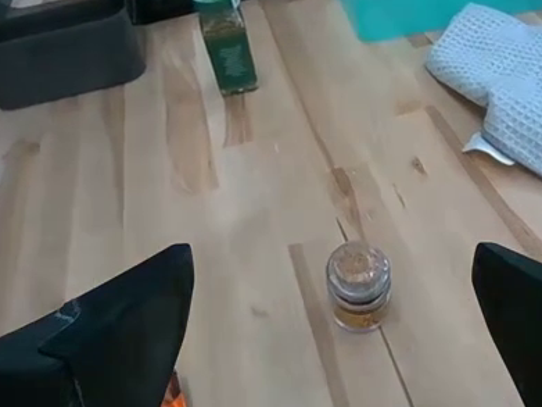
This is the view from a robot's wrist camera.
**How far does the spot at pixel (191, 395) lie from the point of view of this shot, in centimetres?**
29.9

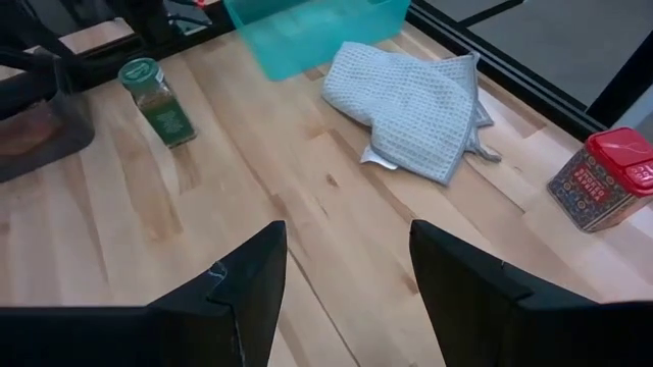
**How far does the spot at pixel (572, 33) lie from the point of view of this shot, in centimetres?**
186.7

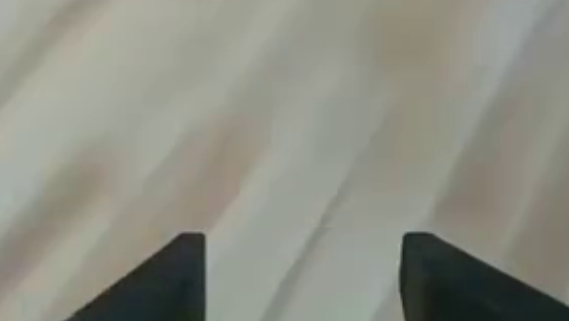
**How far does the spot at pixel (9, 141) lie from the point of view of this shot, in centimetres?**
34.6

